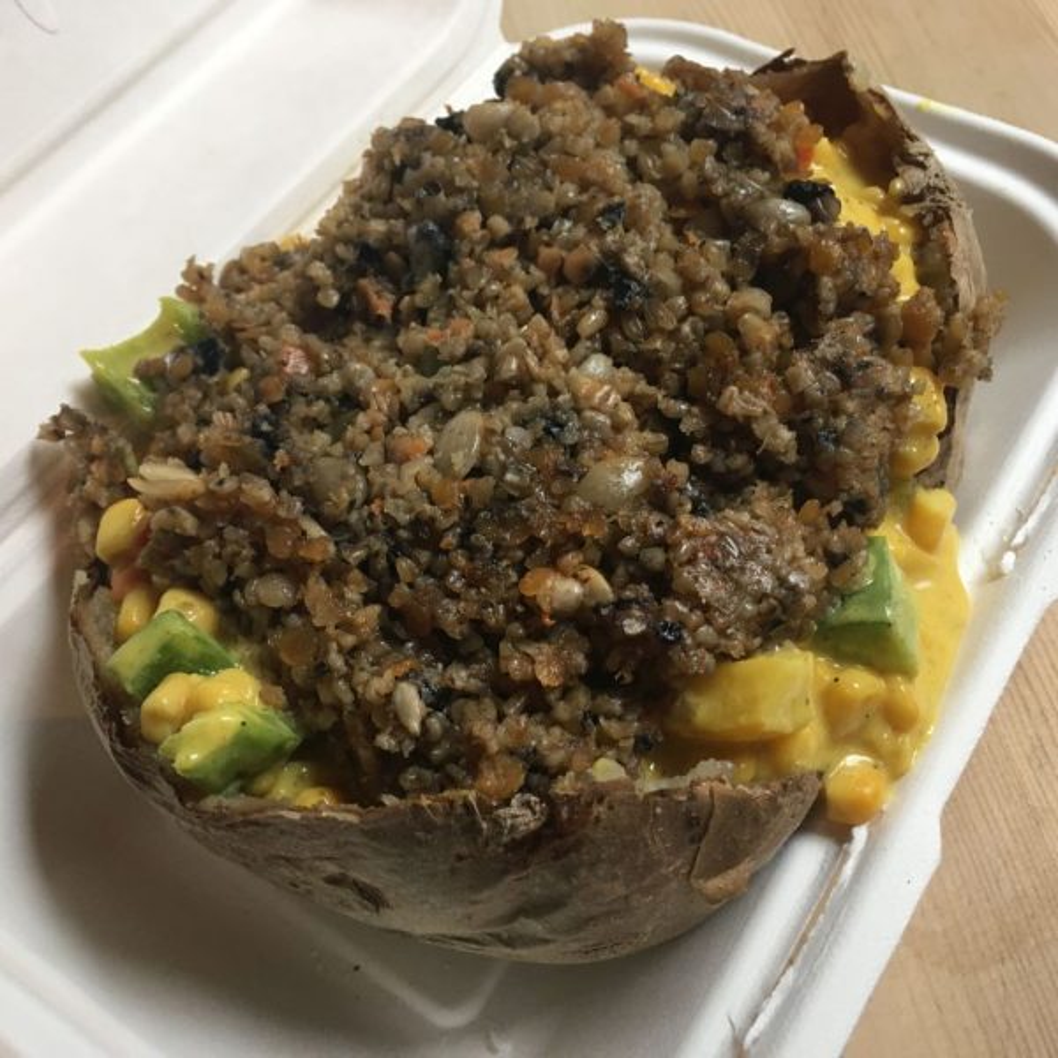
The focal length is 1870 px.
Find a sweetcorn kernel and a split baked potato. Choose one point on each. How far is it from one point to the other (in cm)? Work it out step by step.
Sweetcorn kernel: at (856, 790), depth ≈ 25.5 cm
Split baked potato: at (603, 817), depth ≈ 23.3 cm
Gap across the image ≈ 3.5 cm
Depth gap = 25.5 - 23.3 = 2.2 cm
Total distance = √(gap across the image² + depth gap²) = √(3.5² + 2.2²) = 4.1 cm
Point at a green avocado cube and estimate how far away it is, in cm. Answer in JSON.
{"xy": [875, 619], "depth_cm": 25.3}
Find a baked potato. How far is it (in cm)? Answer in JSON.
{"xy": [505, 792], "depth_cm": 23.5}
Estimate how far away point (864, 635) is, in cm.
25.5
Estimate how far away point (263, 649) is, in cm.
25.5
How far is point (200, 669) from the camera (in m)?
0.251
